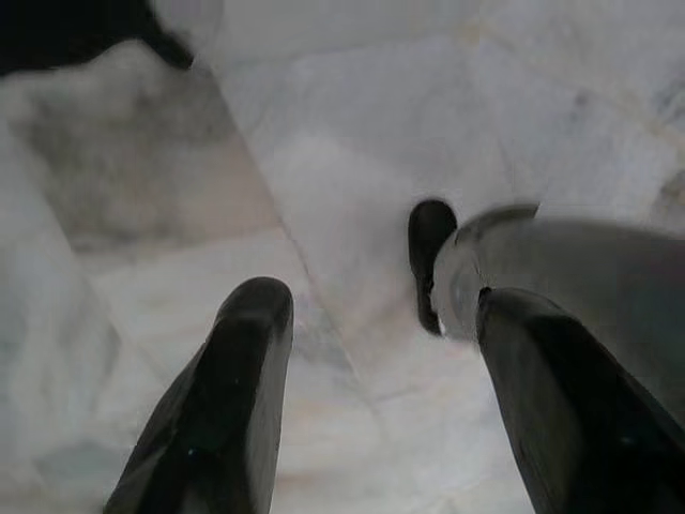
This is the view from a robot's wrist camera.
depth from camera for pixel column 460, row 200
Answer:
0.620m
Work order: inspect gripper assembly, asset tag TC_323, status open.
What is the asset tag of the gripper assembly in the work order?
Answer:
The asset tag is TC_323.
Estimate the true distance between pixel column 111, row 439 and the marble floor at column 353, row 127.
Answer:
0.613m
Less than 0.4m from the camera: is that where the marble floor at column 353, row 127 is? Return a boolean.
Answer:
False
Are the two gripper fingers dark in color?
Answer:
Yes, both gripper fingers are dark.
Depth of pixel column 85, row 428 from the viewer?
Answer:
0.690m
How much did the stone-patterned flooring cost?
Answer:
The photo can't show what the flooring cost.
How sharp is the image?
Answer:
Rather soft and blurry.
